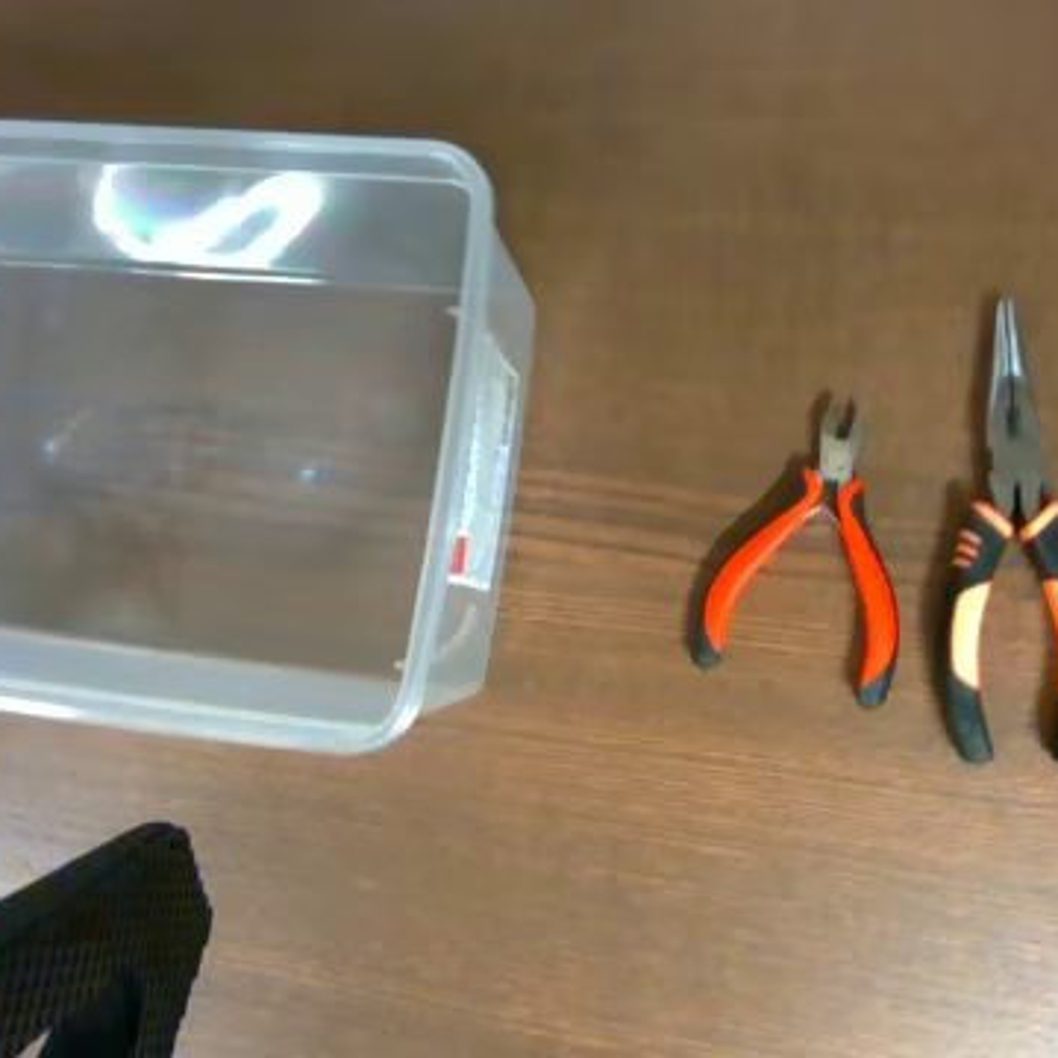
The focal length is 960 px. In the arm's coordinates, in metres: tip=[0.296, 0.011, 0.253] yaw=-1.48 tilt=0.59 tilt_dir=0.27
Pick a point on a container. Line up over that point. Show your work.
Container: at (130, 354)
Spot straight below the gripper: (742, 730)
Gap right in the image ~ -0.261 m
Gap up in the image ~ 0.154 m
Image right, in the arm's axes = (cos(yaw), sin(yaw)) = (cos(-1.48), sin(-1.48)) = (0.091, -0.996)
Image up, in the arm's axes = (-sin(yaw), cos(yaw)) = (0.996, 0.091)
Move = gap right * image right + gap up * image up = -0.261 * (0.091, -0.996) + 0.154 * (0.996, 0.091) = (0.130, 0.274) m
Target = tip + move = (0.296, 0.011) + (0.130, 0.274) = (0.426, 0.285) m
Length of the move = sqrt(0.130**2 + 0.274**2) = 0.303 m
Lined up already (within 0.02 m)? 0.303 >= 0.02, so no
